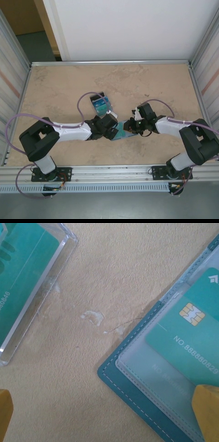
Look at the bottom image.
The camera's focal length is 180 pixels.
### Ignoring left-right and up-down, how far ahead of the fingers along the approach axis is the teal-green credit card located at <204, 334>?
16 millimeters.

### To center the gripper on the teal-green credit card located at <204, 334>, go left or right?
Right.

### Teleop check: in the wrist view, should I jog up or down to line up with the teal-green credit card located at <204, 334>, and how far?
Up 27 millimeters.

